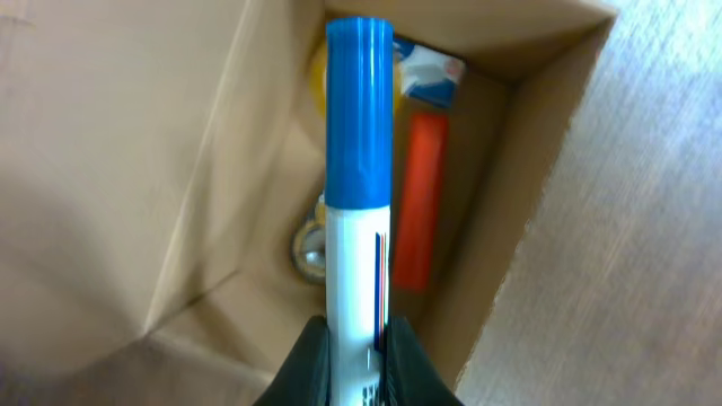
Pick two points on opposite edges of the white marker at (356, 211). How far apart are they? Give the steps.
Physical span ≈ 1.4 cm
Edges: (326, 211), (389, 212)
Span in pixels = √((389 − 326)² + (212 − 211)²) = 63 px
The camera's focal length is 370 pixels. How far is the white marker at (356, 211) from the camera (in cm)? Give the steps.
Distance = focal length × physical span / span in pixels = 370 × 1.4 / 63 = 8.2 cm
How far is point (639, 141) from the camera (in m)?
0.23
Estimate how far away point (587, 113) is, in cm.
23.3
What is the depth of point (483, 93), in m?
0.23
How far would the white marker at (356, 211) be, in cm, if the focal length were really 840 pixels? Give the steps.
Distance = focal length × physical span / span in pixels = 840 × 1.4 / 63 = 18.7 cm
